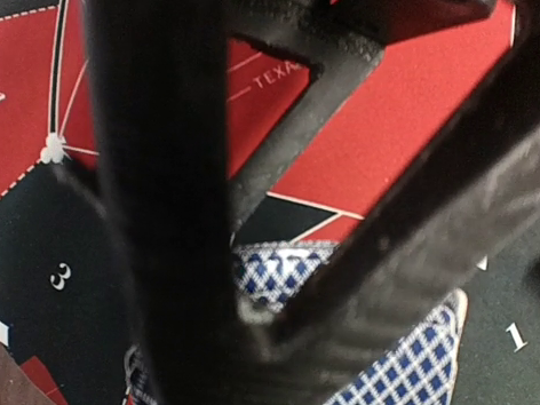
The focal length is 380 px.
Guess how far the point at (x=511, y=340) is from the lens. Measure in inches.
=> 5.5
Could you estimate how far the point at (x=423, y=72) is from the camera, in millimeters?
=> 155
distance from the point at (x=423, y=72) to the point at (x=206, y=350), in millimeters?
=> 160
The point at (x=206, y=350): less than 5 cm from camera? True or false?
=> true
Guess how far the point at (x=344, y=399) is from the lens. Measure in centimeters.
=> 5.9
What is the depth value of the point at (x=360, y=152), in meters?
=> 0.156
